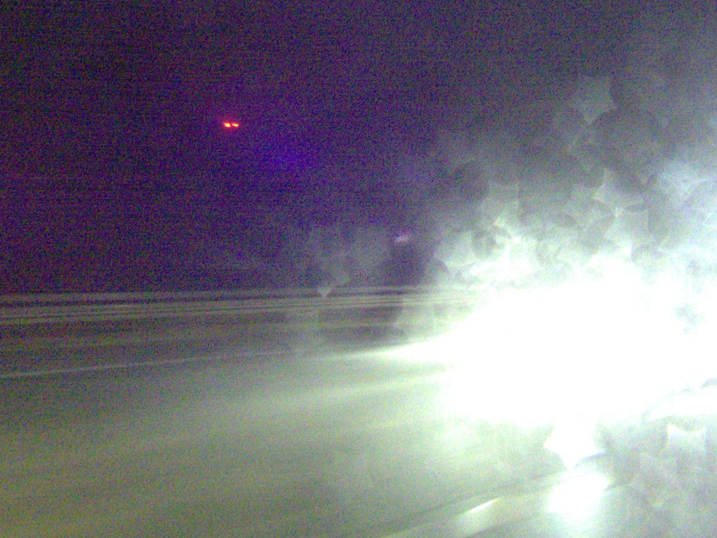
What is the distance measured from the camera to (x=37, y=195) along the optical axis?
18.1 metres

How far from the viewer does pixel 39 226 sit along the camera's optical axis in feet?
61.6

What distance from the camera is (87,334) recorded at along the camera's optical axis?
12854mm

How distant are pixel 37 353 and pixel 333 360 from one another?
500 centimetres

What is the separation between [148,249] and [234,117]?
23.8 feet

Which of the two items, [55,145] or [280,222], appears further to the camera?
[280,222]

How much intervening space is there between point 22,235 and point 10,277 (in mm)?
1593

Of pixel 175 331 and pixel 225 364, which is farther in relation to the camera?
pixel 175 331

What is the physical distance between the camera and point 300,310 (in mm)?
17228

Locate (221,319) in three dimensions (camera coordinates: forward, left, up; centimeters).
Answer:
(1556, 316, -114)

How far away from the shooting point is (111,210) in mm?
19024

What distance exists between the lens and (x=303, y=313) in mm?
17482

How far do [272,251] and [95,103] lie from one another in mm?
7581

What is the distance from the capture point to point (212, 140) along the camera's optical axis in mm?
23380

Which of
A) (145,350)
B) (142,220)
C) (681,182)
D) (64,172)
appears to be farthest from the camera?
(681,182)

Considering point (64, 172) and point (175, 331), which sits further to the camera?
point (64, 172)

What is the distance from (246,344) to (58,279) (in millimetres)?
8568

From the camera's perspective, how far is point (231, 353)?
35.3ft

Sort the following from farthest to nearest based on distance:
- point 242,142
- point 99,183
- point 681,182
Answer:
point 681,182 > point 242,142 > point 99,183

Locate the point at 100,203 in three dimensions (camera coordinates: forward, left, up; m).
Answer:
(19.69, 7.42, 1.84)

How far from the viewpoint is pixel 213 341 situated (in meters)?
12.4

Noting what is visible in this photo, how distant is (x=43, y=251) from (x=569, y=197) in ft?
71.3

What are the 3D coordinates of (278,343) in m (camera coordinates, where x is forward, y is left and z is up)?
(11.92, 1.42, -1.31)
